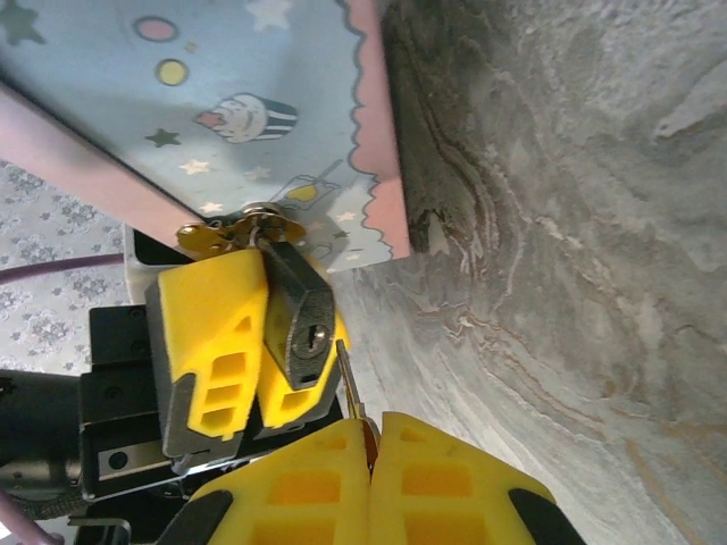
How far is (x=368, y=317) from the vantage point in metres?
0.355

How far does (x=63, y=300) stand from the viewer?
674 mm

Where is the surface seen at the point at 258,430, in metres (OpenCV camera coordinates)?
(-0.038, 0.056, 0.156)

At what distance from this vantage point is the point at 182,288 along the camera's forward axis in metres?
0.124

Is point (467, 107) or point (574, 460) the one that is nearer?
point (574, 460)

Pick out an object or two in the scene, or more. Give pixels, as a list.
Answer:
- pale blue cartoon tin (228,102)
- key (347,380)

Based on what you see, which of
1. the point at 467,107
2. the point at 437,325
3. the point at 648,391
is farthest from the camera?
the point at 437,325

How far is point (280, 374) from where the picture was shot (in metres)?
0.133

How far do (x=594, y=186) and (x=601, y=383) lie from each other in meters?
0.042

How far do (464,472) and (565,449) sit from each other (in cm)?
5.6

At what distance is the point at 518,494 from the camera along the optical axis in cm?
6.1

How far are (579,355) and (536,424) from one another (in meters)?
0.033

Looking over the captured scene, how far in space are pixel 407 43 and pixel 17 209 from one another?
729mm

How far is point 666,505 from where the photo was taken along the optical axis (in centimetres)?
8.2

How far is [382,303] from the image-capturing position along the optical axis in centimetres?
29.6

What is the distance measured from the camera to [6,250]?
0.661 m

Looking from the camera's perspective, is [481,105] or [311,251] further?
[311,251]

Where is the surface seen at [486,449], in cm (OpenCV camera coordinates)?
(4.4, 6.4, 16.1)
